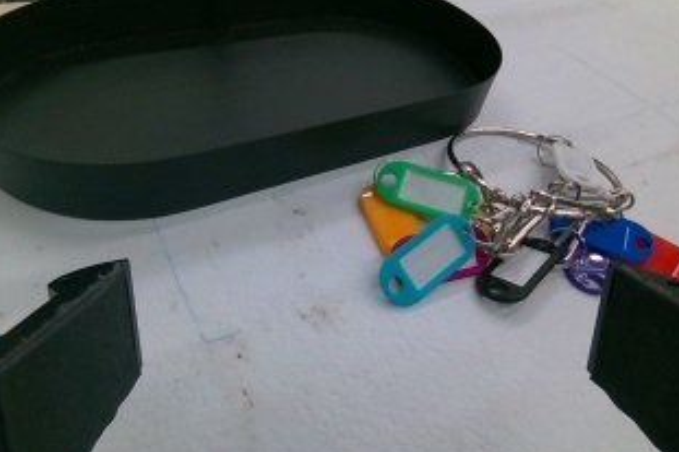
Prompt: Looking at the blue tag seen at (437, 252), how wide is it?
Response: 2.1cm

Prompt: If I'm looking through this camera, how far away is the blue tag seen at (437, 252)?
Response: 19.2cm

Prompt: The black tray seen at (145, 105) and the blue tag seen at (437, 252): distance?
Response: 17.1cm

